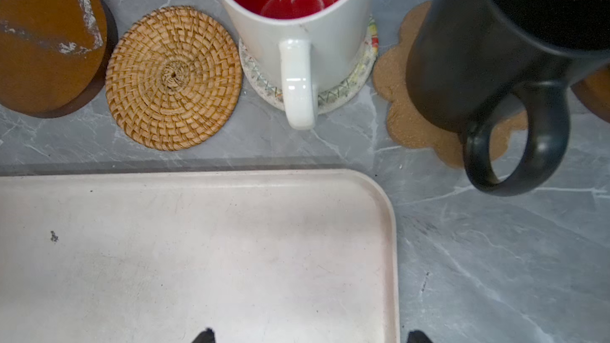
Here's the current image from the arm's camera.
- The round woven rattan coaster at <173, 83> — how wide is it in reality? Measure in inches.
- 4 in.
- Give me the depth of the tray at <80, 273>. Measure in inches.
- 8 in.
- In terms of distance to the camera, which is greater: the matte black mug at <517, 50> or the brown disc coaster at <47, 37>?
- The brown disc coaster.
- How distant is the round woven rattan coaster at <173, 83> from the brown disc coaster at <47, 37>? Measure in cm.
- 11 cm.
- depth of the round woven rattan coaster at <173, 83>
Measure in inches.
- 9 in.
